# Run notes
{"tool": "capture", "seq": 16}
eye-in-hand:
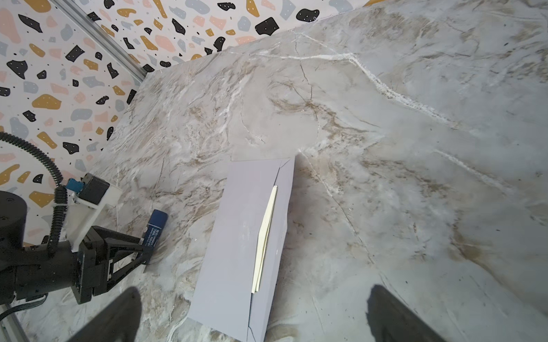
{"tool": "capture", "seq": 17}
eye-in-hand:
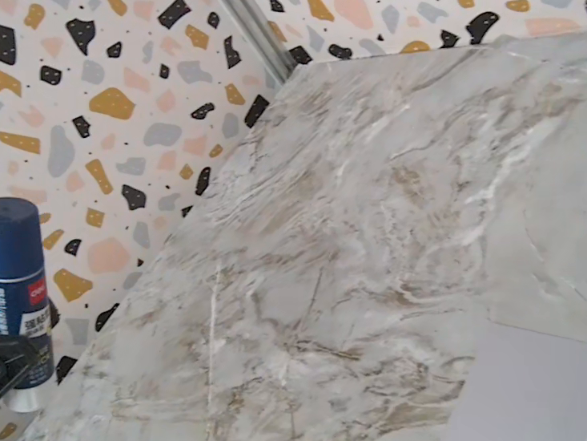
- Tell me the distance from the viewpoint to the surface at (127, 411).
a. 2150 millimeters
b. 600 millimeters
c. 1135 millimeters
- b
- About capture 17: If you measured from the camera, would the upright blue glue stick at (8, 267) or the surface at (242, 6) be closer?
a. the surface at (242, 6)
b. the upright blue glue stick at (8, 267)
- b
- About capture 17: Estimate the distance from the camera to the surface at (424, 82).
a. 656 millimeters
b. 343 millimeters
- a
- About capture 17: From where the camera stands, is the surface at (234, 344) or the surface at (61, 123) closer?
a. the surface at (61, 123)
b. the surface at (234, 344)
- b
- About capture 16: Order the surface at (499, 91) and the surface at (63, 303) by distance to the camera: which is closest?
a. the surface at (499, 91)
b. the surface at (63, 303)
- a
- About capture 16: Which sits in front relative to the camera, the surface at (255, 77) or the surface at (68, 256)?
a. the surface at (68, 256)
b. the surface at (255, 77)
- a
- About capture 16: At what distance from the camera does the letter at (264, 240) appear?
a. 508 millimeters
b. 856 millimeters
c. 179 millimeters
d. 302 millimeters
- d
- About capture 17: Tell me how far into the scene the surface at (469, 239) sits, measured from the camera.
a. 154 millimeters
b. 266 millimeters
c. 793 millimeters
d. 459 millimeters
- d
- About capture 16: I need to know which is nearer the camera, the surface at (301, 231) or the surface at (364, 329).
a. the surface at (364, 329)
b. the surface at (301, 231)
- a
